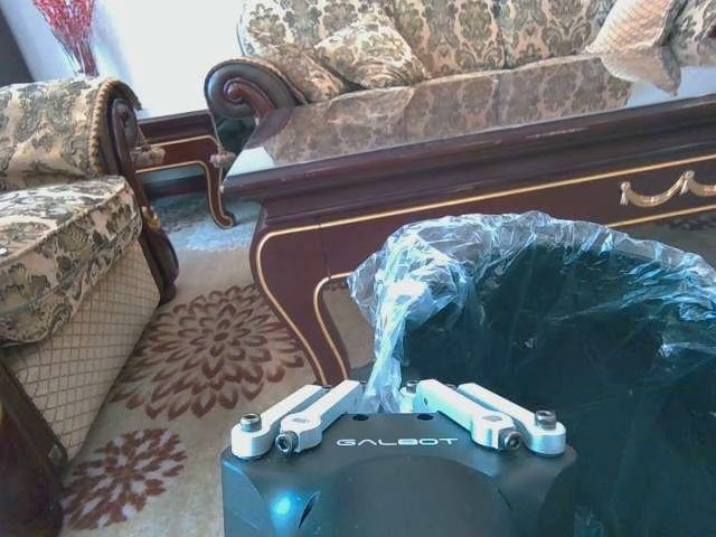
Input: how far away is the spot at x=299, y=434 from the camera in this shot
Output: Approximately 0.136 m.
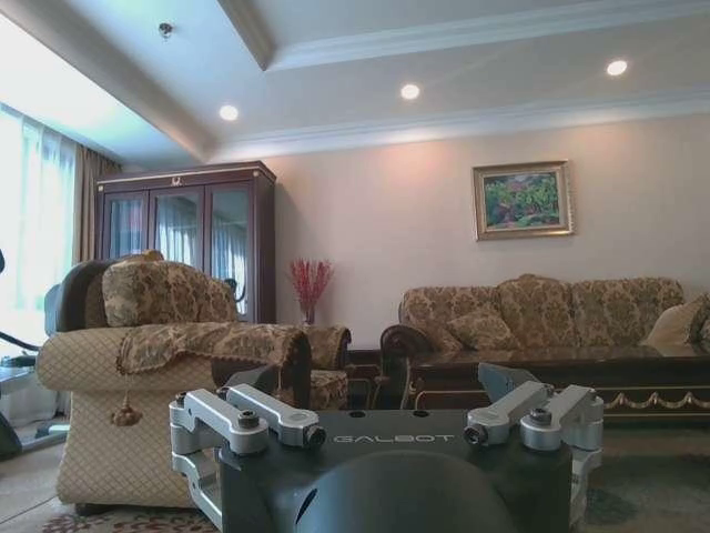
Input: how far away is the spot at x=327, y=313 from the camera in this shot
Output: Approximately 3.724 m.
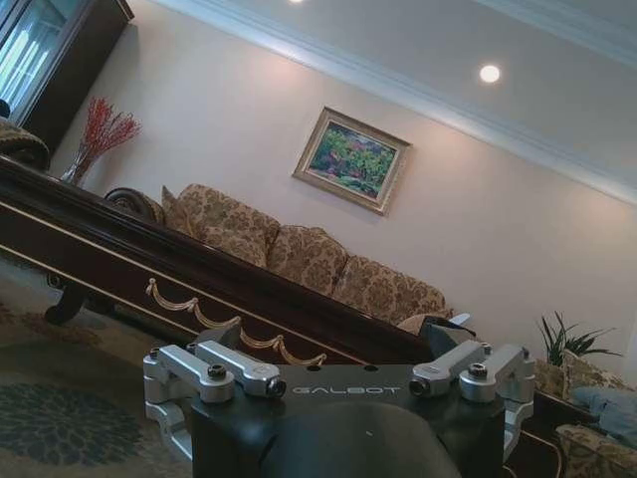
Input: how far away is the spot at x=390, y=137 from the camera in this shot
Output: Approximately 3.089 m.
